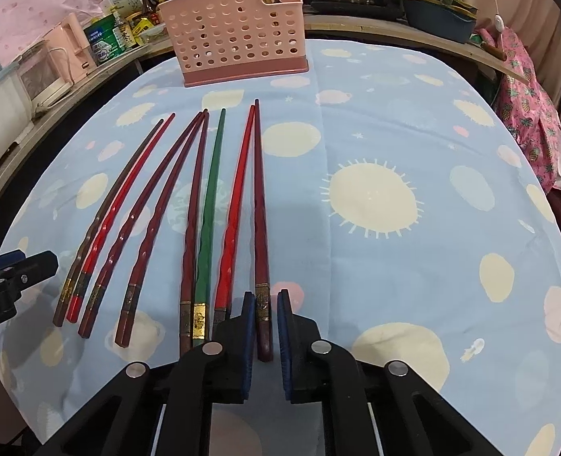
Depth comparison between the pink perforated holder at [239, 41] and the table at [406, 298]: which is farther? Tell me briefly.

I think the pink perforated holder.

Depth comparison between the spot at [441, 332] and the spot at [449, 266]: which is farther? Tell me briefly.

I think the spot at [449, 266].

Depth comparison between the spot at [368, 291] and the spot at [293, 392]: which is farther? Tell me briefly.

I think the spot at [368, 291].

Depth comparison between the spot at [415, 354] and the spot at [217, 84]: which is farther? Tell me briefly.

I think the spot at [217, 84].

